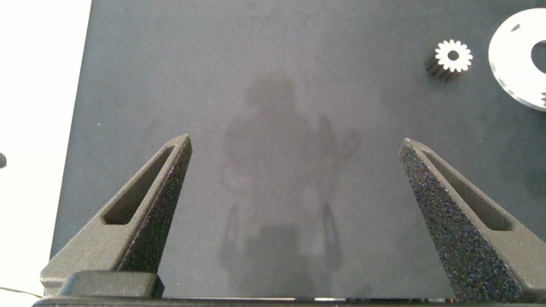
Could you estimate how far the loose gear at (451, 58) is from the camera (mm)? Number only.

328

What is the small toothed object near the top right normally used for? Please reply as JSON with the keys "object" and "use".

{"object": "gear", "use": "transmitting rotation and torque between meshing parts"}

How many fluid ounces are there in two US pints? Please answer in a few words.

32 US fluid ounces

Camera-to-surface at (487, 48) range (mm)? Number only.

352

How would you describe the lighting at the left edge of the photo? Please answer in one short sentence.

The left edge is very bright and appears overexposed.

Can you tell if the surface at (118, 111) is more than 200 mm away from the camera? Return a boolean.

True

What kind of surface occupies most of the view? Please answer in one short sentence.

Most of the view is occupied by a flat, dark grey surface.

